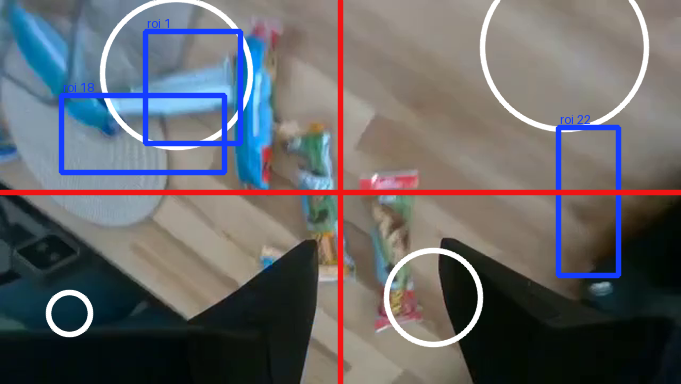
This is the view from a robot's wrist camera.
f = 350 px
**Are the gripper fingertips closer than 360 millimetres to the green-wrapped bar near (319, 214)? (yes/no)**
Yes.

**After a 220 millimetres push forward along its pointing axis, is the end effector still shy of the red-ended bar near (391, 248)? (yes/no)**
No.

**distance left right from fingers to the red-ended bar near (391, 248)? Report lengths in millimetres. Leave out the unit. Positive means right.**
26

